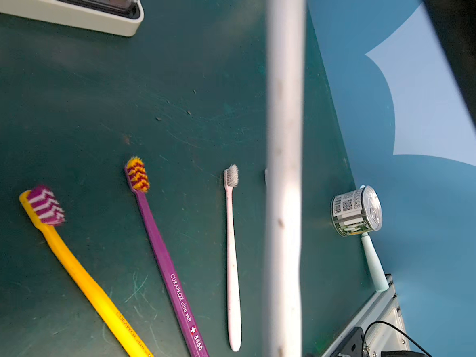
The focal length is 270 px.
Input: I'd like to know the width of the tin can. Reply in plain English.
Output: The tin can is approximately 0.087 m in width.
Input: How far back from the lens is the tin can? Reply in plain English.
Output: Looking through the camera, the tin can is about 0.446 m away.
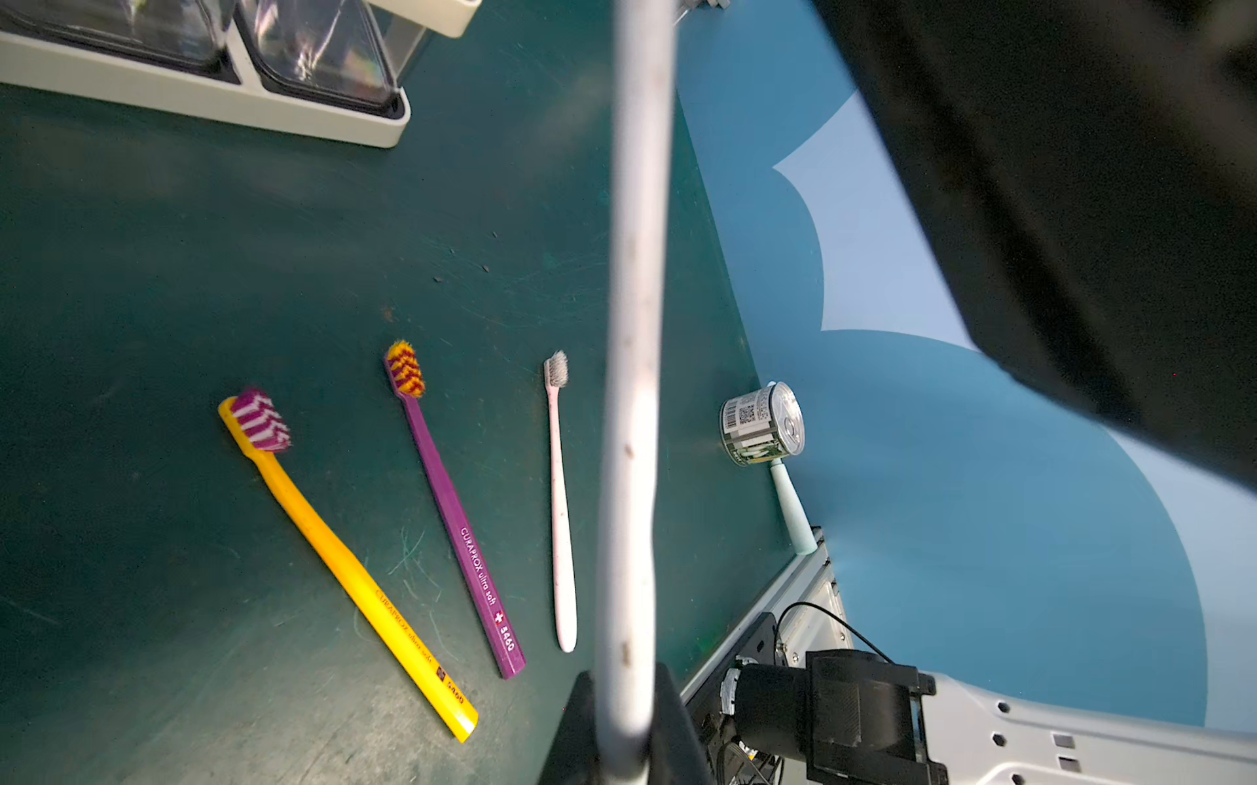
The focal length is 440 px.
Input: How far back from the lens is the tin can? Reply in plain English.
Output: Looking through the camera, the tin can is about 0.442 m away.
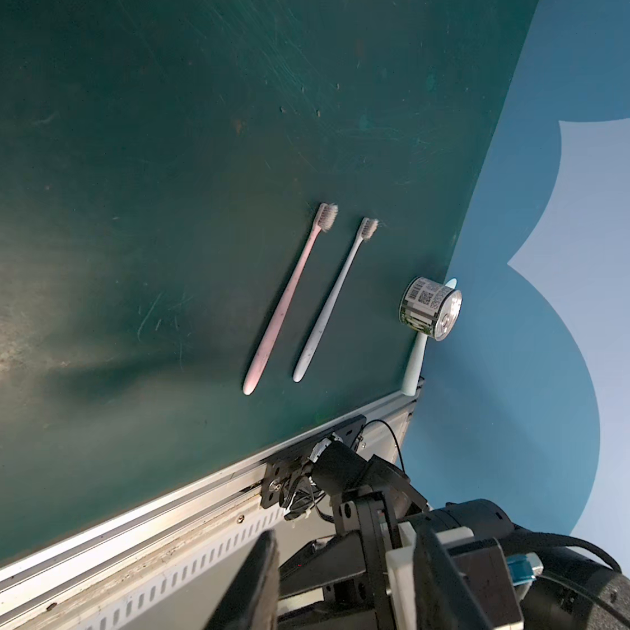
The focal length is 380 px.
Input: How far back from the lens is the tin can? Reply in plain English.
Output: Looking through the camera, the tin can is about 0.528 m away.
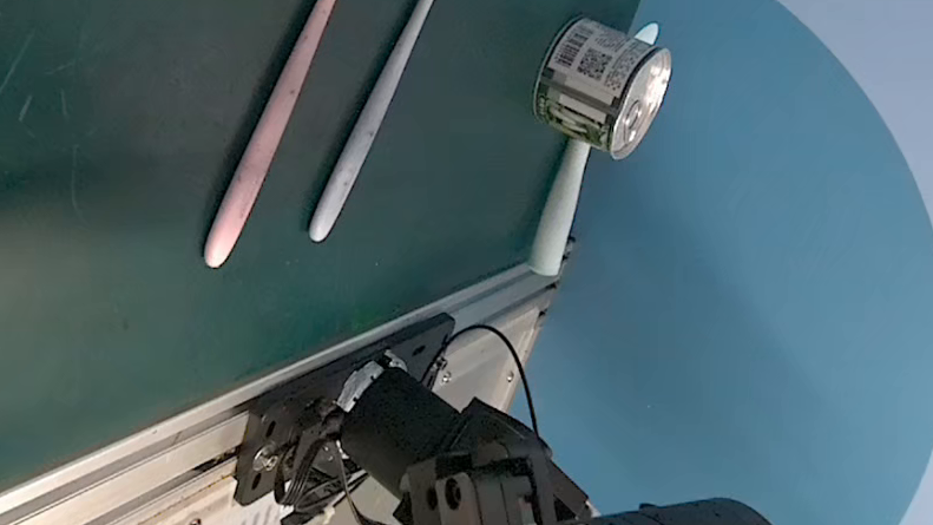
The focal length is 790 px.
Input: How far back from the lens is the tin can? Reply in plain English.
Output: Looking through the camera, the tin can is about 0.509 m away.
